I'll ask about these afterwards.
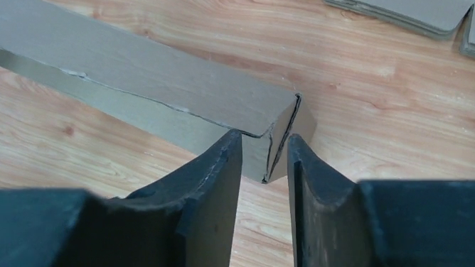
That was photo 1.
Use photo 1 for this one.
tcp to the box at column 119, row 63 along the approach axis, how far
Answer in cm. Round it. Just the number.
6
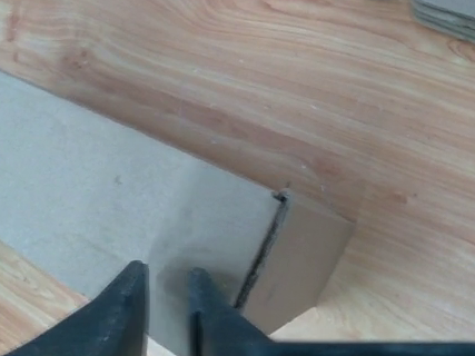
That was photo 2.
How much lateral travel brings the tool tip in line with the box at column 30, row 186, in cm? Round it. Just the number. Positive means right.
-5
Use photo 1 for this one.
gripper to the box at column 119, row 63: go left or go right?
left
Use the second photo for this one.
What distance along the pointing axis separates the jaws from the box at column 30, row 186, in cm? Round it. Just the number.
4
